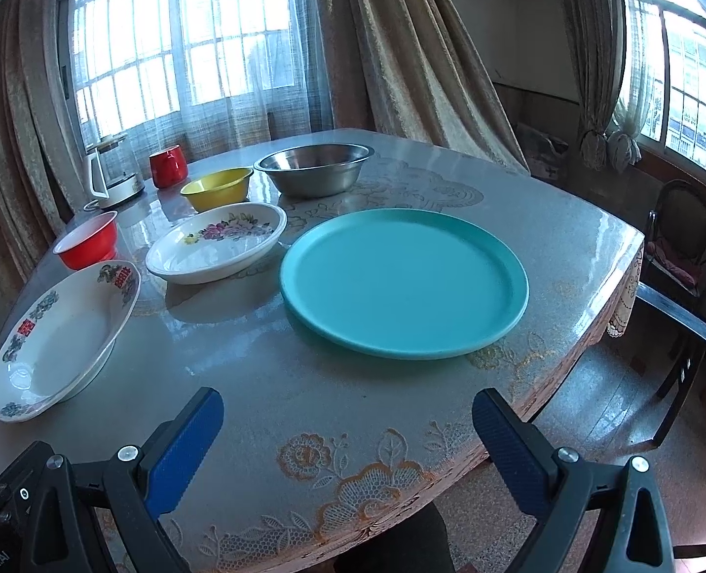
Does the surface at <203, 279> appear closer to the camera than the surface at <253, 497> in this picture? Answer yes or no.
Answer: no
Estimate the distance from the camera to the surface at <474, 437>. Measure in centimetres.
Answer: 13.6
In this picture, how far from the camera is the surface at <419, 256>? Measure in centimetres.
Answer: 26.0
Nearer to camera: the surface at <217, 280>, or the surface at <569, 363>?
Answer: surface at <569, 363>
From where this photo was taken, how far away is the surface at <447, 268>? Measure in centimetres.
Answer: 24.2
Could you tell me how far apart the surface at <419, 256> and the surface at <253, 497> really are? Measure in centimetres.
Answer: 22.0
